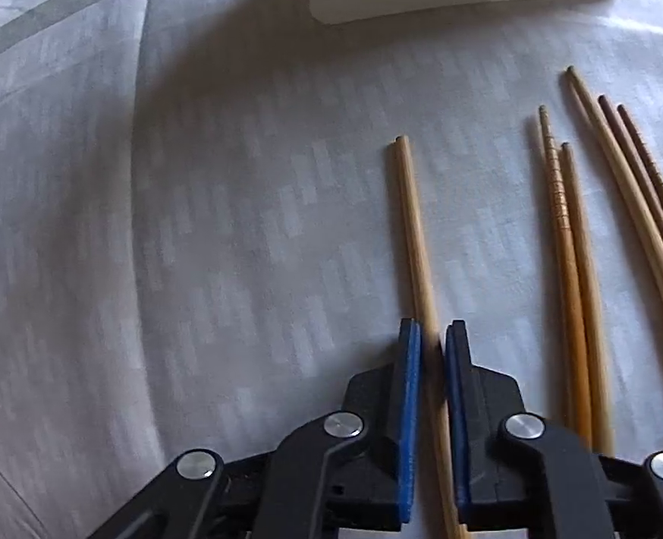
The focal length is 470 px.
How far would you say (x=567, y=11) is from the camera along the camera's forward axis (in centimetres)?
14.1

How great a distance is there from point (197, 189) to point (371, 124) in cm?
6.0

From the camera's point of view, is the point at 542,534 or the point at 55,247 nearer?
the point at 542,534

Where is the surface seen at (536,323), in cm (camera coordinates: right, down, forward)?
(5.9, 1.6, 12.5)

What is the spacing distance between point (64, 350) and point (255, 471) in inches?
4.02

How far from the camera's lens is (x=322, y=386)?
13.1 cm

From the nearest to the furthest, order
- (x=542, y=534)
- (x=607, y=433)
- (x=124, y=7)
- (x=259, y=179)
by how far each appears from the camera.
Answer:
(x=542, y=534) < (x=607, y=433) < (x=259, y=179) < (x=124, y=7)

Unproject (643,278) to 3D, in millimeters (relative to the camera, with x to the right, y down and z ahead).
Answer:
(96, 5, 122)

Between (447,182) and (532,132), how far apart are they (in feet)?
0.112

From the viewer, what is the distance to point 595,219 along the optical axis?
12.8cm

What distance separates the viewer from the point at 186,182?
0.148 metres

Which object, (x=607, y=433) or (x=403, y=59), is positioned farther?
(x=403, y=59)

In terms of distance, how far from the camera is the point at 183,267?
0.142 m

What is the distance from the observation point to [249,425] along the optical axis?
0.431 ft

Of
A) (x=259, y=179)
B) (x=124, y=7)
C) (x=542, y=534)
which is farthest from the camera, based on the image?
(x=124, y=7)

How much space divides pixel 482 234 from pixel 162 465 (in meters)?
0.123

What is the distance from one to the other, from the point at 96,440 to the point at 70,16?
18.1 centimetres

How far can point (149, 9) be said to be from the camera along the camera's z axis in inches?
6.54

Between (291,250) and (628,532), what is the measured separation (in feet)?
0.369

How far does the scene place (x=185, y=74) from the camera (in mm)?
156

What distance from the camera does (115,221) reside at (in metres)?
0.149

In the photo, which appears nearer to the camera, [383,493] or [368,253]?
[383,493]

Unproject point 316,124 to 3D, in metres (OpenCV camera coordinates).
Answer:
(-0.006, -0.046, 0.145)
